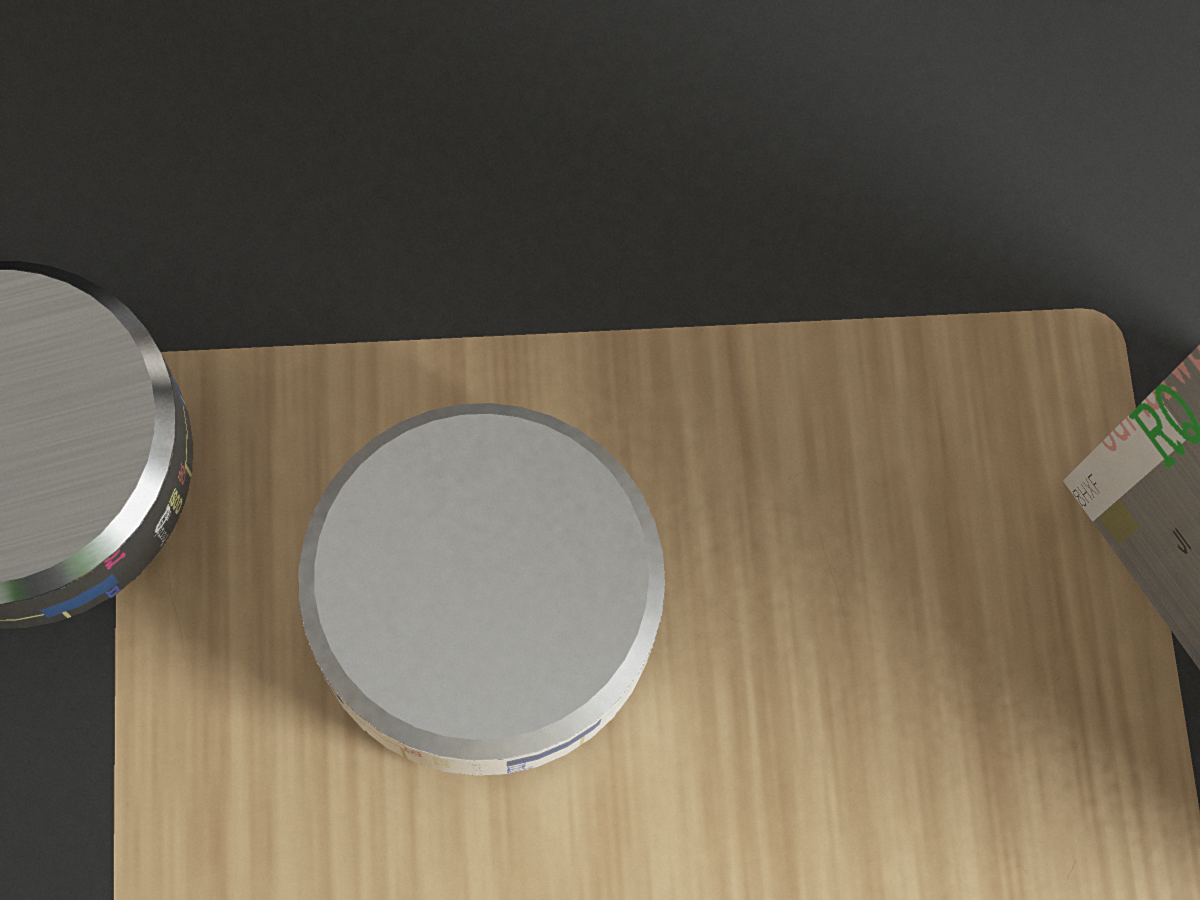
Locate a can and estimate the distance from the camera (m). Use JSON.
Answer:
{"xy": [482, 588], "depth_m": 0.433}

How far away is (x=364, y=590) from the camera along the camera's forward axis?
0.43 meters

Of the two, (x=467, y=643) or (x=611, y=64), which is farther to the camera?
(x=611, y=64)

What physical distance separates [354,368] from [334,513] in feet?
0.20

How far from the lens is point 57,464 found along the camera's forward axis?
437 mm

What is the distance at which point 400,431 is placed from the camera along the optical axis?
1.458 ft

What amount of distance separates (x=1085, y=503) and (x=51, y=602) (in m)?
0.26

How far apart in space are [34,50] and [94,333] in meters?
0.10

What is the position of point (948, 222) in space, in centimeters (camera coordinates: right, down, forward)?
(9.3, -6.1, 50.4)

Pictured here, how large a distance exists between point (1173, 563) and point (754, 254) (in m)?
0.13

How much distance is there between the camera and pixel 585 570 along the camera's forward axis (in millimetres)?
436

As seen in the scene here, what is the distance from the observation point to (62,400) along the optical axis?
1.450 feet

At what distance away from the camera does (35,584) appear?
0.43 m

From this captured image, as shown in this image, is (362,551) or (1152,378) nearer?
(362,551)

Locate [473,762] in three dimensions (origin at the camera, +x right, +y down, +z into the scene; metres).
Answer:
(-0.029, 0.071, 0.429)

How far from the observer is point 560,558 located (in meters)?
0.44

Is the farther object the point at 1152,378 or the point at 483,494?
the point at 1152,378

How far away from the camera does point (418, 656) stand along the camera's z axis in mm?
428
